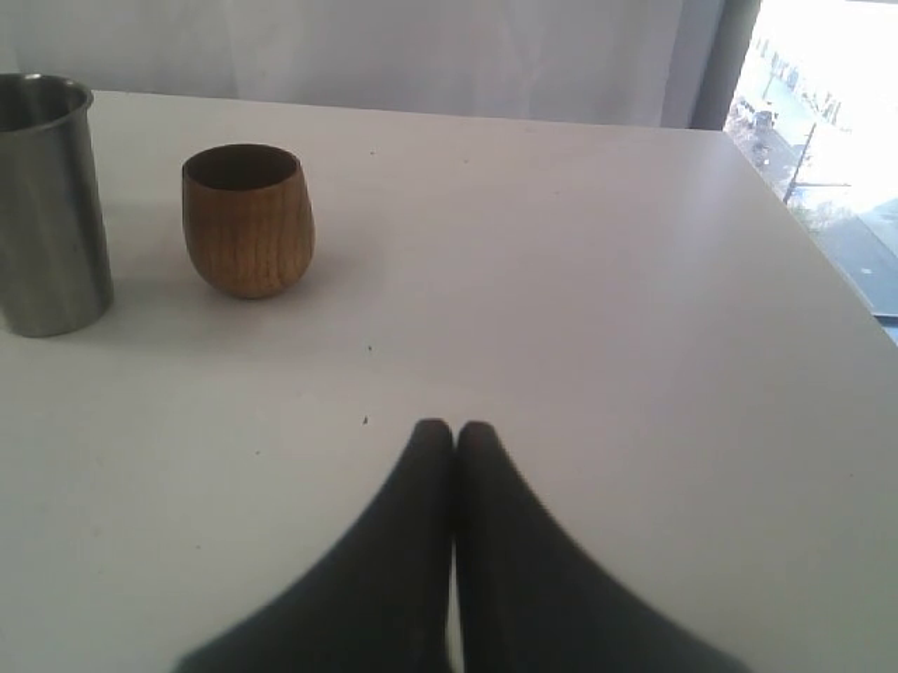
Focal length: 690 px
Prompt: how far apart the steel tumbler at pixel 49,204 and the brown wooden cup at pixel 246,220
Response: 10 centimetres

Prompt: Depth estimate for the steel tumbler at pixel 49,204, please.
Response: 36 centimetres

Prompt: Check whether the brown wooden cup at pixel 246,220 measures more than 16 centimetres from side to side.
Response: nope

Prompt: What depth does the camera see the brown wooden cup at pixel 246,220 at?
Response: 42 centimetres

